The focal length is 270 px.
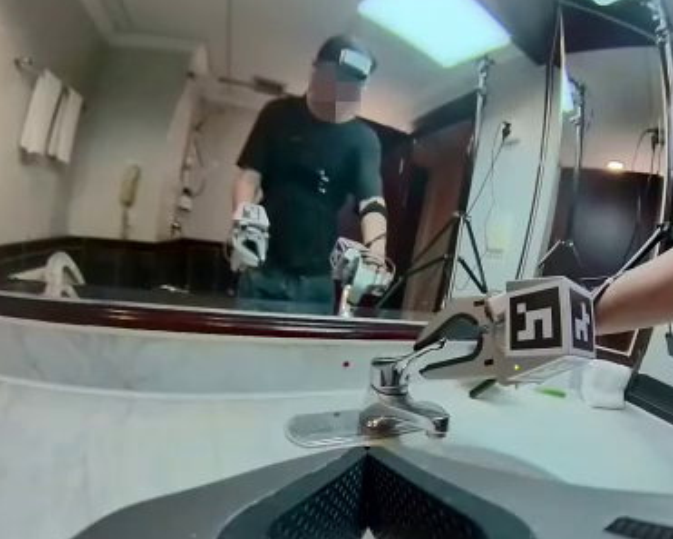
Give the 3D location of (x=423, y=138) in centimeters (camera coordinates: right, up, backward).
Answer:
(61.2, 96.7, -186.6)

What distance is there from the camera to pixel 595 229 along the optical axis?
68.3cm

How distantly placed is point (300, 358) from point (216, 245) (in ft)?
6.070

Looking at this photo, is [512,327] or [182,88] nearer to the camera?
[512,327]

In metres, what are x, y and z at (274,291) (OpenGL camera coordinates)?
(-0.242, -0.082, -1.059)

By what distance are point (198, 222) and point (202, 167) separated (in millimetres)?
396

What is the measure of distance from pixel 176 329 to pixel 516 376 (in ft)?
1.321

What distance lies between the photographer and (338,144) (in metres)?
0.997

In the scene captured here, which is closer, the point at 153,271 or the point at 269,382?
the point at 269,382

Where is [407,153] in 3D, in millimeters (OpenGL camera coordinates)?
(525, 903, -2005)

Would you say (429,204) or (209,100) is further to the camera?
(429,204)

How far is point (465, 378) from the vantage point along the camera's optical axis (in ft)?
0.893

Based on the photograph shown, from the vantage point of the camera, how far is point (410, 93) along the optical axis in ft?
5.307

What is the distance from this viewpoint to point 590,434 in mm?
330

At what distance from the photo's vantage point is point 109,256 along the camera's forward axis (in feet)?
4.492

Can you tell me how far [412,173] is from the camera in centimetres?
205.8

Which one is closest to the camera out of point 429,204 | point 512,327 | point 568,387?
point 512,327

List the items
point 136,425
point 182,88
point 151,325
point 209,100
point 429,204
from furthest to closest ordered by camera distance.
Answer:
point 429,204 → point 209,100 → point 182,88 → point 151,325 → point 136,425

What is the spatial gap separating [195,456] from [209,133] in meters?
2.150

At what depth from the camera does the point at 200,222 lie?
6.398 feet

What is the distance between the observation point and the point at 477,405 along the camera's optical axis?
442 millimetres

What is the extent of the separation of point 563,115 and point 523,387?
966 millimetres

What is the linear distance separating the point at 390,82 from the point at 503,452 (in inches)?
77.52
